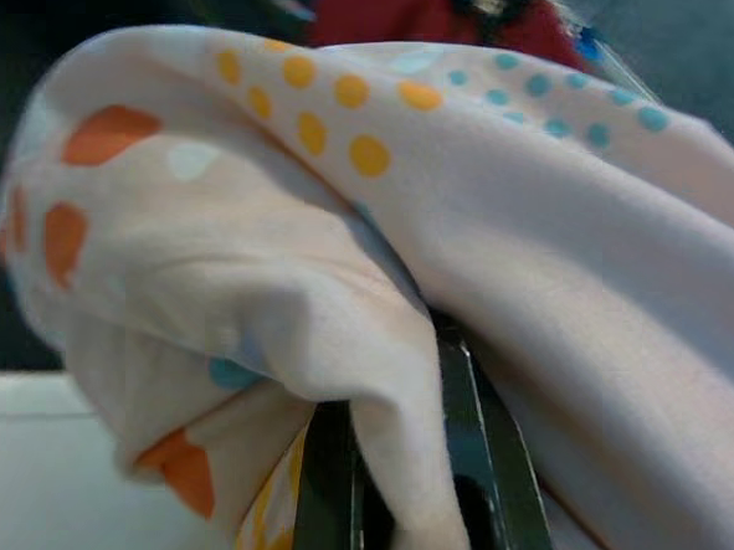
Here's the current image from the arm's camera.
depth to the point at [512, 261] (inches) = 3.0
depth to the point at [530, 419] (inches) = 3.1
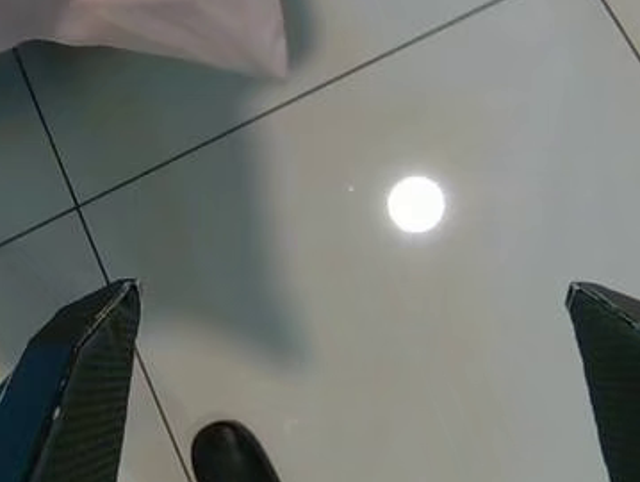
depth to the point at [209, 18] (inches) = 13.7
depth to the point at [439, 15] (inches) = 30.0
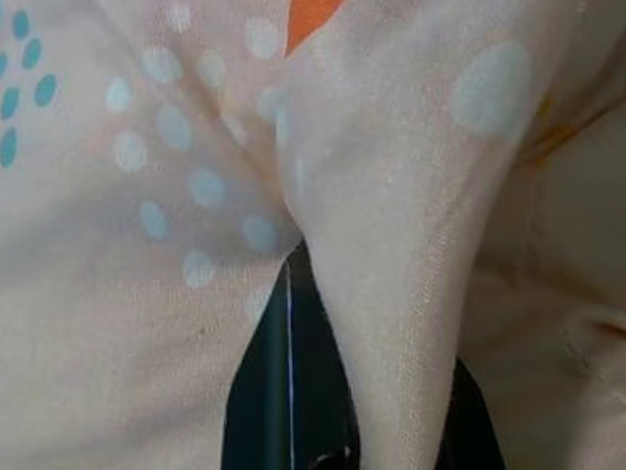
depth to the point at [144, 366] (inches) = 4.3
depth to the point at [390, 155] (inches) = 2.8
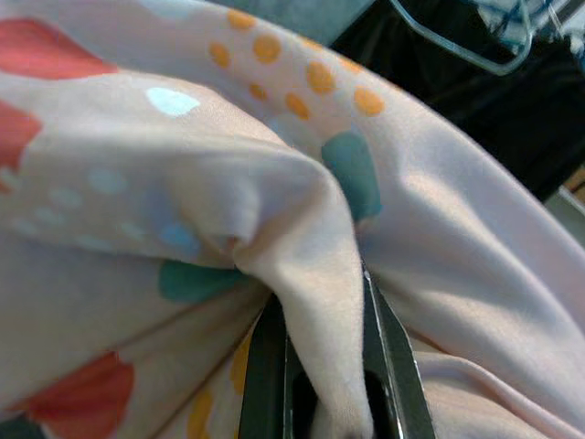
depth to the point at [155, 376] (inches) = 3.6
depth to the point at [213, 420] (inches) = 3.4
